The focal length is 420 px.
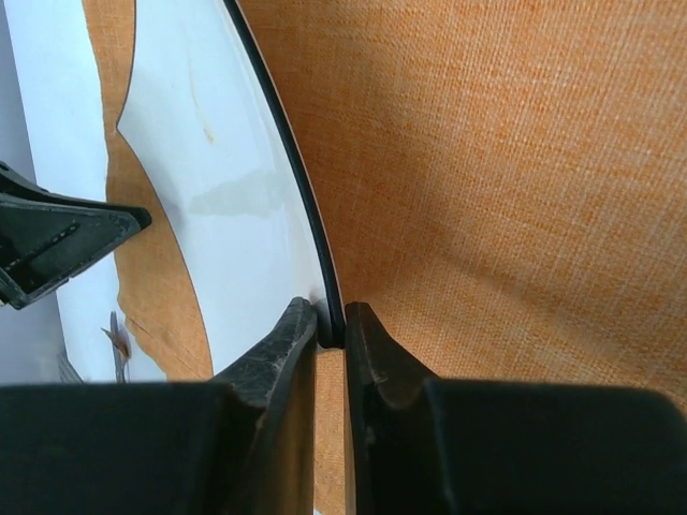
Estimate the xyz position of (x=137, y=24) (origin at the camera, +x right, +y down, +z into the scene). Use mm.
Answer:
(-128, -145, 262)

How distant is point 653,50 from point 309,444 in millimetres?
137

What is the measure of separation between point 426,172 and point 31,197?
0.27 m

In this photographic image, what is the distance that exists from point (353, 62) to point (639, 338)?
144 millimetres

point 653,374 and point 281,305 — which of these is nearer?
point 653,374

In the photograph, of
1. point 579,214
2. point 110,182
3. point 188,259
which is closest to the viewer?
point 579,214

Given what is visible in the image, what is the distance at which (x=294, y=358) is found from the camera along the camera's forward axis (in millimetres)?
88

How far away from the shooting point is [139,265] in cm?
36.3

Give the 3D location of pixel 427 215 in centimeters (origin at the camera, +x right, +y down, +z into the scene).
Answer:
(3.5, -1.6, 16.9)

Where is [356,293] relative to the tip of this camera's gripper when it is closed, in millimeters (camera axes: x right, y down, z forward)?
(10, 0, 56)

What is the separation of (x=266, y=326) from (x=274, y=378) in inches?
7.08

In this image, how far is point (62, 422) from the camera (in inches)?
1.23

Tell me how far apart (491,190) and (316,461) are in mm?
199

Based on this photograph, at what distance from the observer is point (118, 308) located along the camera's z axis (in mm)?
466

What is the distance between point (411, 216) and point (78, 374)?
0.73 metres

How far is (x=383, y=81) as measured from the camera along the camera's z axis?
0.17 m

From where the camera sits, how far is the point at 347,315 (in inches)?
4.95

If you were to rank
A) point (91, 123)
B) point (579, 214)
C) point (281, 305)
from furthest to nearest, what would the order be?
point (91, 123) > point (281, 305) > point (579, 214)

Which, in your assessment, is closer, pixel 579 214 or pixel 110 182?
pixel 579 214

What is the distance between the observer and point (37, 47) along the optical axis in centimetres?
44.4

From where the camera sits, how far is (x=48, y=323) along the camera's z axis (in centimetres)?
75.0

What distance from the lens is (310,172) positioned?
0.680ft

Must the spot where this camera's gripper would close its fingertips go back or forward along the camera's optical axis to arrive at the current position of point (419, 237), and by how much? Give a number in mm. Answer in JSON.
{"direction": "forward", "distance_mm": 25}

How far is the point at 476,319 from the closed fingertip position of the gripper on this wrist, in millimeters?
58

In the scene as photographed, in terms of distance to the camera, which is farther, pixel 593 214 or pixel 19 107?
pixel 19 107

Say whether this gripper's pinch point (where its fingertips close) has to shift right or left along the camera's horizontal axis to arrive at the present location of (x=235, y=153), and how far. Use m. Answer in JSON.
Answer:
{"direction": "left", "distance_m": 0.056}

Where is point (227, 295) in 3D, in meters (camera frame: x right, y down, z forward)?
(-0.075, 0.027, 0.277)
